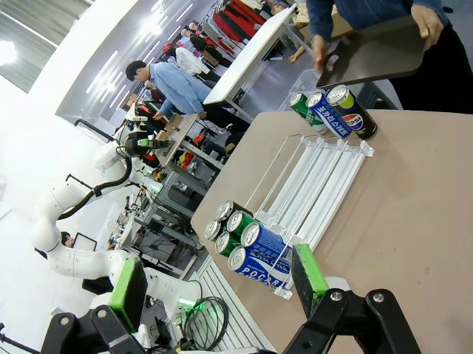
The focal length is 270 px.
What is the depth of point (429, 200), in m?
0.385
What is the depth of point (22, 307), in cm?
200.4
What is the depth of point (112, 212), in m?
3.132
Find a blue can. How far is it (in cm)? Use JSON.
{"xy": [248, 263], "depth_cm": 49.8}
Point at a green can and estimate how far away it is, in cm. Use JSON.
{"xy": [225, 243], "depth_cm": 57.0}
